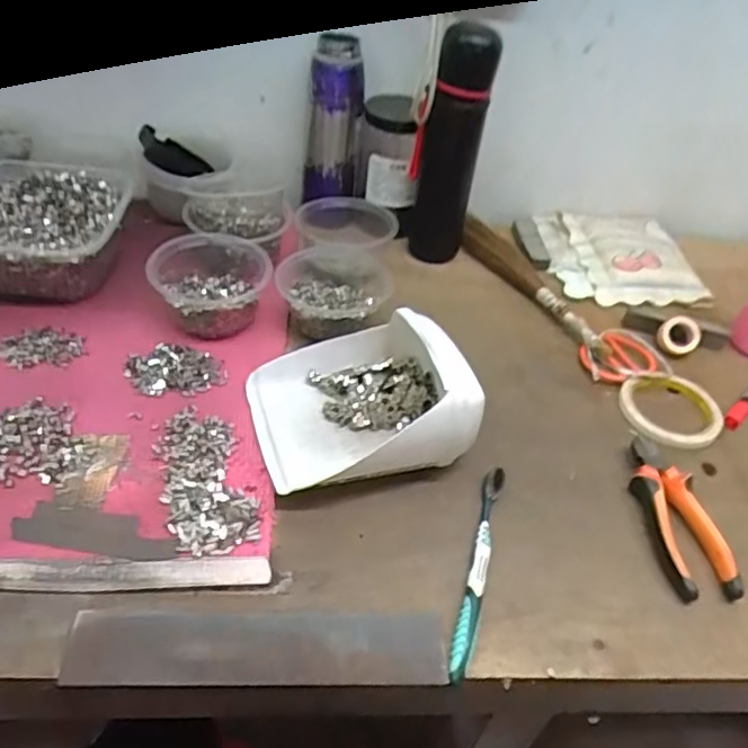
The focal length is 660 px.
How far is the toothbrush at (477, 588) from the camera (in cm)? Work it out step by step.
Opposite edges: (498, 467), (454, 684)
Actual span across the view: about 16.8 cm
Span in pixels = sqrt((498 - 454)^2 + (684 - 467)^2) = 221 px
Depth = focal length * actual span / span in pixels = 660 * 16.8 / 221 = 50.2 cm
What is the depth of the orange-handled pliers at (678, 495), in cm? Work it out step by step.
Opposite edges: (649, 441), (729, 601)
Actual span across the view: about 14.9 cm
Span in pixels = sqrt((729 - 649)^2 + (601 - 441)^2) = 179 px
Depth = focal length * actual span / span in pixels = 660 * 14.9 / 179 = 54.9 cm
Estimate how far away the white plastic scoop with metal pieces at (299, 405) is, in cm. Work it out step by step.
Opposite edges: (261, 456), (472, 370)
Actual span across the view: about 19.3 cm
Span in pixels = sqrt((472 - 261)^2 + (456 - 370)^2) = 228 px
Depth = focal length * actual span / span in pixels = 660 * 19.3 / 228 = 55.9 cm
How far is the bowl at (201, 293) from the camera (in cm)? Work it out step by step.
Opposite edges: (144, 270), (273, 270)
Actual span across the view: about 12.8 cm
Span in pixels = 273 - 144 = 129 px
Depth = focal length * actual span / span in pixels = 660 * 12.8 / 129 = 65.5 cm
